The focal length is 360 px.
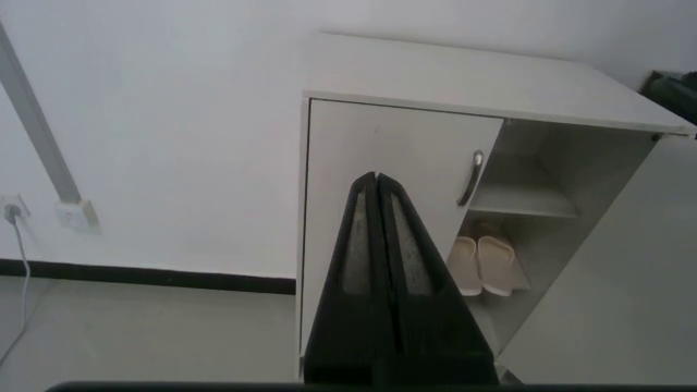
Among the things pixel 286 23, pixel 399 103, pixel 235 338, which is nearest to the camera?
pixel 399 103

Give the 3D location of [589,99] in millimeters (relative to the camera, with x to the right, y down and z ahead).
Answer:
(337, -140, 491)

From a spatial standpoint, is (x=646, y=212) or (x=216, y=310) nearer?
(x=646, y=212)

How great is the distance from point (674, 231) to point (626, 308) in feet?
0.512

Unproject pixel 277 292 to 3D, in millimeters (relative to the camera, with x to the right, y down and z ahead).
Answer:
(-208, 275, 1063)

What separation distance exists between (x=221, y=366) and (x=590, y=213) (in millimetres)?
889

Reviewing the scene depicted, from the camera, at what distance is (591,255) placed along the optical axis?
0.589 m

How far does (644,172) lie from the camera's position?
49.8 cm

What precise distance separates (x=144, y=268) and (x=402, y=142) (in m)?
0.892

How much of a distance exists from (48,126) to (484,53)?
883mm

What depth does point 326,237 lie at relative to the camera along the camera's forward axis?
542 mm

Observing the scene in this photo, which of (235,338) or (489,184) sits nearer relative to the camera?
(489,184)

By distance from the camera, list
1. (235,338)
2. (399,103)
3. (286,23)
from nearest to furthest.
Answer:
1. (399,103)
2. (286,23)
3. (235,338)

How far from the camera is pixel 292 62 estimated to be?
0.664 m

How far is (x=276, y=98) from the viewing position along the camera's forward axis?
27.81 inches

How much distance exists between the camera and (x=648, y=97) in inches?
26.44

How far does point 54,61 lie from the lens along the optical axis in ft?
2.179

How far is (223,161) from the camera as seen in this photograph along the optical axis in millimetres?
795

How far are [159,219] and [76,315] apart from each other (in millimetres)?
378

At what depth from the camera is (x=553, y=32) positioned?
63.2 cm

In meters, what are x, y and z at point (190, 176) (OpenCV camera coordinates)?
(-0.362, -0.054, 0.820)

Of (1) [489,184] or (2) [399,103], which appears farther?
(1) [489,184]

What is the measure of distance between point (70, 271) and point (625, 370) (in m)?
1.341
